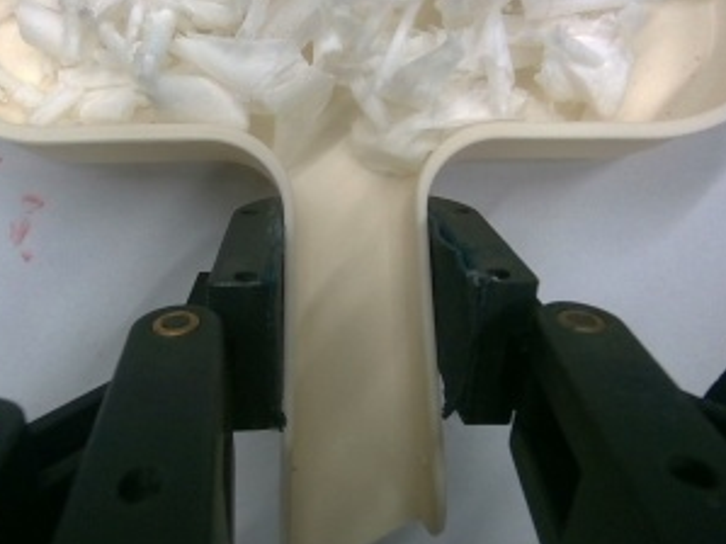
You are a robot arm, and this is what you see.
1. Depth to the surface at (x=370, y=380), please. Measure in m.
Approximately 0.096 m.
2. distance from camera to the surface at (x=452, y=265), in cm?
Roughly 7.8 cm.
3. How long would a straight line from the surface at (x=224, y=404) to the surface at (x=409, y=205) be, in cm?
About 5.5 cm, straight-line.
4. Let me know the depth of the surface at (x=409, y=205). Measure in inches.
Maybe 3.9 in.
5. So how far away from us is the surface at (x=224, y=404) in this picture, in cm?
I'd say 5.6 cm.
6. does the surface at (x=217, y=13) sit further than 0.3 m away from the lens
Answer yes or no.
No
